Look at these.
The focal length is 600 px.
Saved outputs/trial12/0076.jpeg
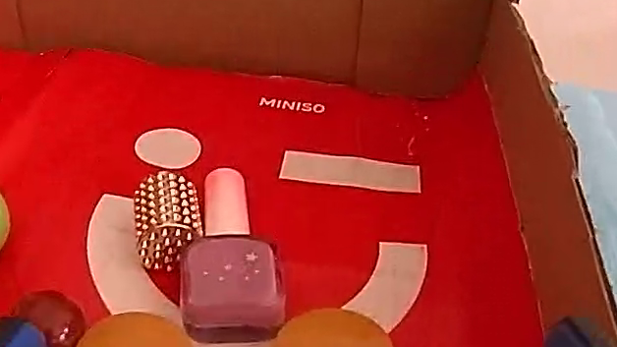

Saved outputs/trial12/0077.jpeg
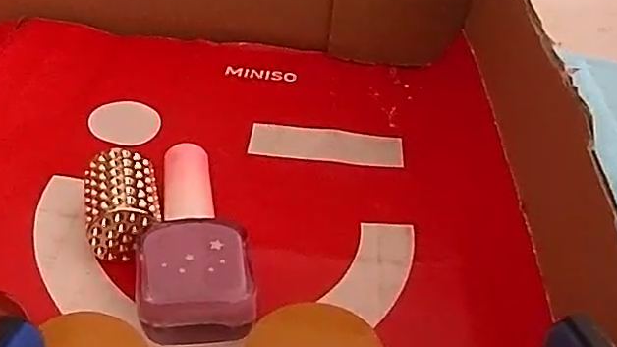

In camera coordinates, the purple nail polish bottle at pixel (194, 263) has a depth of 17.1 cm.
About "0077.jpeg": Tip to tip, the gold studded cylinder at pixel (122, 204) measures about 3.9 cm.
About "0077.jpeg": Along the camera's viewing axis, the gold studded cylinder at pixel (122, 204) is 18.6 cm out.
